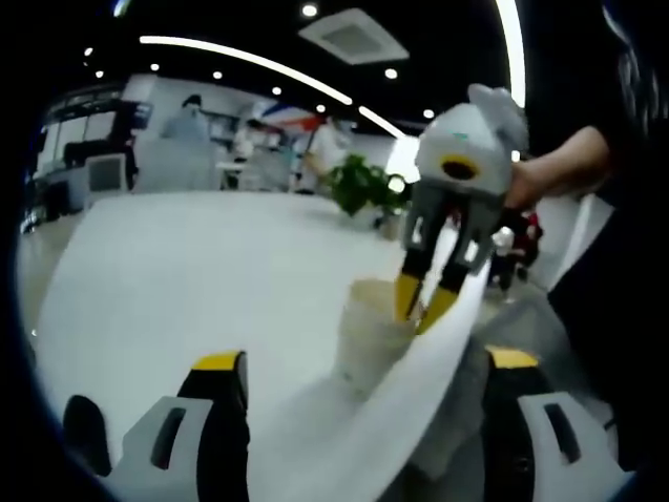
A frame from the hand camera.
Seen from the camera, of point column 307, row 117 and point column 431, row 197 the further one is point column 307, row 117.
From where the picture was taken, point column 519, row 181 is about 6 inches away.
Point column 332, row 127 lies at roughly 62 inches from the camera.
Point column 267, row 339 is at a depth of 11 inches.
